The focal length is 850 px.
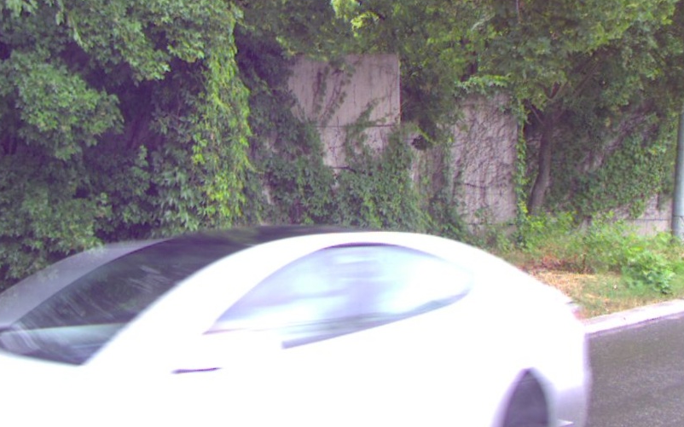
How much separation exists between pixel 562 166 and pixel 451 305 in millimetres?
16674

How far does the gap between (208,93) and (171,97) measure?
37cm

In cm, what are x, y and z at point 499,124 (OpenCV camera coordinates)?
(277, -159, 1663)

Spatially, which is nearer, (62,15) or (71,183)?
(62,15)

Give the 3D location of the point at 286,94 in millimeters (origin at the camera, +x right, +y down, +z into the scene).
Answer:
(-780, -1592, 11873)

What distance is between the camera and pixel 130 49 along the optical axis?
6.70 meters

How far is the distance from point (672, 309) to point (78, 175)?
8116mm

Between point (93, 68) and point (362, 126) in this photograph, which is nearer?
point (93, 68)

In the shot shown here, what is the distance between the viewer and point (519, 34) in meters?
10.7

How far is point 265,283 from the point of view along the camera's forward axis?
3745 mm

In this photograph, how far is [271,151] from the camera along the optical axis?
11604 mm

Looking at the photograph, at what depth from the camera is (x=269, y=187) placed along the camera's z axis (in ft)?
38.8

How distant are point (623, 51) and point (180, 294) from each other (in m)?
13.7

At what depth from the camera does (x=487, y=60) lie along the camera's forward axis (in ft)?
36.7

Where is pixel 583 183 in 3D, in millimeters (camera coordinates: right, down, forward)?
(5215, -653, 20717)

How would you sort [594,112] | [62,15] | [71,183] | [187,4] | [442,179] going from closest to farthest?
[62,15] → [187,4] → [71,183] → [442,179] → [594,112]

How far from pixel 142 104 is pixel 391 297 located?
13.7 ft

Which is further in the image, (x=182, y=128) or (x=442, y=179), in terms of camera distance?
(x=442, y=179)

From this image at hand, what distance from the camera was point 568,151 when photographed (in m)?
20.8

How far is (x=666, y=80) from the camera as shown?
1882 centimetres

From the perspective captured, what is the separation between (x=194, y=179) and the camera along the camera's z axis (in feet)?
25.9

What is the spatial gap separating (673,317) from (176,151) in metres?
7.02

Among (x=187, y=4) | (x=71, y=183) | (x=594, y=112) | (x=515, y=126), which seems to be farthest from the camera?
(x=515, y=126)
